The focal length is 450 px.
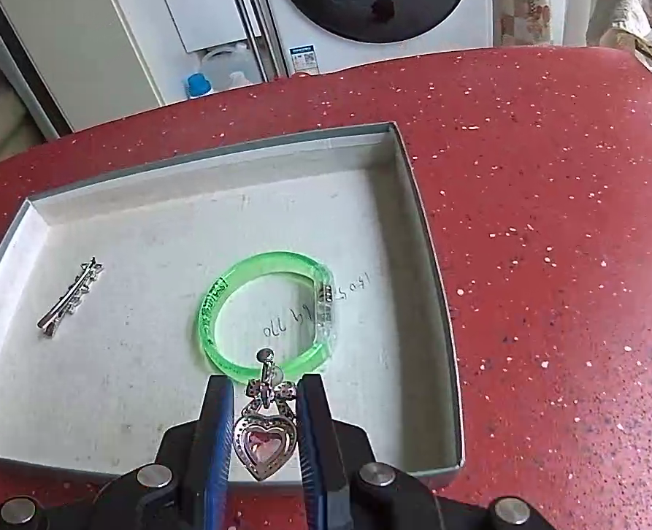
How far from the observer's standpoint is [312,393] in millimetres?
106

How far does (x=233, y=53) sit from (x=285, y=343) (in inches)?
45.65

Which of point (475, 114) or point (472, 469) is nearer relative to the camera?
point (472, 469)

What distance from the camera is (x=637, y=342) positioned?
0.196 m

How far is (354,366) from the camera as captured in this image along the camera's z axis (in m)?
0.213

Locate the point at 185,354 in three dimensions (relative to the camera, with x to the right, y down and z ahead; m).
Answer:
(-0.075, 0.048, 0.229)

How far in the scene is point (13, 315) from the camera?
0.887 ft

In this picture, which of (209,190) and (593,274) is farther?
(209,190)

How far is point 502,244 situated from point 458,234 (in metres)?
0.027

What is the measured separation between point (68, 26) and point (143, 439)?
3.015 feet

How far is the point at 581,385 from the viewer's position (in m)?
0.190

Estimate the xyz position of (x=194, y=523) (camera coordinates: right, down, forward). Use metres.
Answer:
(-0.021, 0.044, 0.064)

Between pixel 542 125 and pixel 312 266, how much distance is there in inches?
8.62

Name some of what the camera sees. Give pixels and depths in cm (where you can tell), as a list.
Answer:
- bangle (229, 290)
- clip (69, 305): 26.1 cm
- red table (601, 290): 21.9 cm
- silver heart pendant (266, 444): 11.7 cm

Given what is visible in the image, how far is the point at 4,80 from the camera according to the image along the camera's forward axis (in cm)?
88.9

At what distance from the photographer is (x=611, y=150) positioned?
0.931ft

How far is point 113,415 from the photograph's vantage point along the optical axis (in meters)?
0.212

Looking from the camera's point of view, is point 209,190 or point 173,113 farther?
point 173,113
